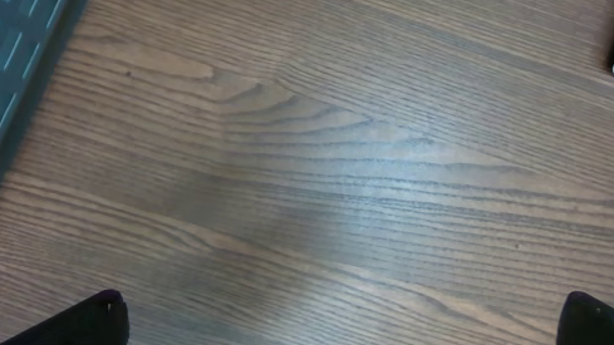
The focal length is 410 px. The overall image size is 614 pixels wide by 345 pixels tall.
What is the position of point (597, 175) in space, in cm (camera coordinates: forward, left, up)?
(33.5, -25.3, -0.2)

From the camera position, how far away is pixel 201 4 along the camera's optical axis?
0.333 m

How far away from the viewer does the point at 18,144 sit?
1.069 ft

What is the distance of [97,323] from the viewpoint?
87 millimetres

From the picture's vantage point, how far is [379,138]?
332 millimetres

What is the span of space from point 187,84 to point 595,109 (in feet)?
1.139

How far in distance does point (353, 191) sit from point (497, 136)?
0.434ft

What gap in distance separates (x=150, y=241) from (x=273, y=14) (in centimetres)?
20.5

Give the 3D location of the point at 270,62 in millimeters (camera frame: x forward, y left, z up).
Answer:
(332, 29, 89)

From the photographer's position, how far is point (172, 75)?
330 millimetres

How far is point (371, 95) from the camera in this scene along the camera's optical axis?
13.12 inches

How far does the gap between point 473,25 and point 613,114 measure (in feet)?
0.483

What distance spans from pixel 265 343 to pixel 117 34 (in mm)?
270

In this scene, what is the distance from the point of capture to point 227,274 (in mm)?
327

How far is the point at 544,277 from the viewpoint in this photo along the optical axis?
332 millimetres

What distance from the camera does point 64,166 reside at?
1.071 ft

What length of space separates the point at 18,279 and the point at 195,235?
0.135 meters

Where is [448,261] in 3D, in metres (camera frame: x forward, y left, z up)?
(0.330, -0.118, -0.074)
